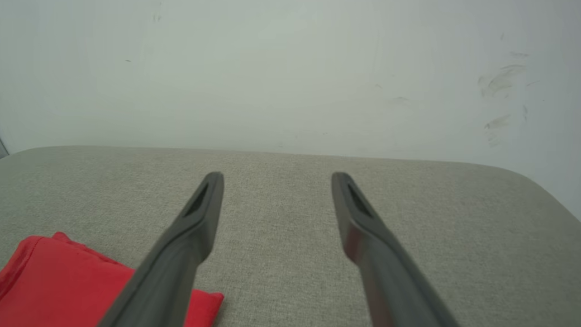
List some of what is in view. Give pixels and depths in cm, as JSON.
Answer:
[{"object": "garment", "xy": [57, 301], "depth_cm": 23.3}]

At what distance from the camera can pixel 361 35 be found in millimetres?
561

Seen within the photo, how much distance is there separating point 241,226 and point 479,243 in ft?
0.924

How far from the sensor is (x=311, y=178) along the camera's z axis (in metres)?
0.442

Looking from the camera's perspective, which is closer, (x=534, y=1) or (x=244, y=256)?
(x=244, y=256)

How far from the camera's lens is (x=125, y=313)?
0.179 feet

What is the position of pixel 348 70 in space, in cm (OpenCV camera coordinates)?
(12.6, -20.2, 59.6)

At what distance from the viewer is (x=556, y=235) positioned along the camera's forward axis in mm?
338

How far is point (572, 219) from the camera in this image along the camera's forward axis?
374mm

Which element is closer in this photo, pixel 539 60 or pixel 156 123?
pixel 539 60

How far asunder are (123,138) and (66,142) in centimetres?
23.1

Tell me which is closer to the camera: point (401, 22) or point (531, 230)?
point (531, 230)

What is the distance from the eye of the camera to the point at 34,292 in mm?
239

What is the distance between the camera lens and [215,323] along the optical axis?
239mm

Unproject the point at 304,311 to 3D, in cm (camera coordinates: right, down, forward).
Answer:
(1.2, 13.5, 24.8)

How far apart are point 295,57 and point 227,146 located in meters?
0.290

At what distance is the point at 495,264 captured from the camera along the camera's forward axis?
29.6 centimetres

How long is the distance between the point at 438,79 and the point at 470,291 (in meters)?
0.455
